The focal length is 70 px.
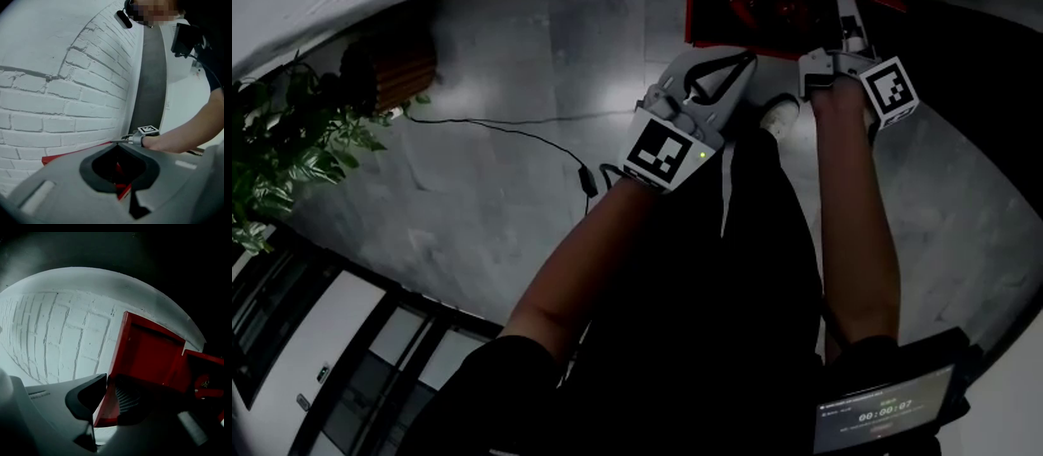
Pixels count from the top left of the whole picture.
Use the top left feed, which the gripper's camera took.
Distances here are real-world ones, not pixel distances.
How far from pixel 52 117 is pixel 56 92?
0.294 ft

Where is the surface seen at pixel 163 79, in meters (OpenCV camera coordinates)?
(0.357, -0.228, 0.361)

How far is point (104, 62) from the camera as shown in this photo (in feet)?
0.945

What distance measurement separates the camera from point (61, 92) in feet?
0.652

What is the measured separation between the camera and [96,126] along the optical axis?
1.103ft

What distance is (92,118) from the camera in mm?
312

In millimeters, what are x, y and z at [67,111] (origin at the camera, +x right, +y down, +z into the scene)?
(-172, -1, 226)

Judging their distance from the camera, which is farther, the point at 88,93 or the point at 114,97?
the point at 114,97

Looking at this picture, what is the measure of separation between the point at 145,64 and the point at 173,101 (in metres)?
1.764

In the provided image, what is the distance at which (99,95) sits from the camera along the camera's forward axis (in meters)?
0.314

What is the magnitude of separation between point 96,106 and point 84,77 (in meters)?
0.145

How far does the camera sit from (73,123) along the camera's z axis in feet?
0.826

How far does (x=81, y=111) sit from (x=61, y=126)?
101mm

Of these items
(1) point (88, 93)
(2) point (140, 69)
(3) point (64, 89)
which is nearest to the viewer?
(3) point (64, 89)

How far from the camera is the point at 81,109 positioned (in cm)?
26.5

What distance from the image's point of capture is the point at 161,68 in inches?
14.39

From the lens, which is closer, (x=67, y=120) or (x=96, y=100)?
(x=67, y=120)

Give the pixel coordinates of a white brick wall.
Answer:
(37,96)
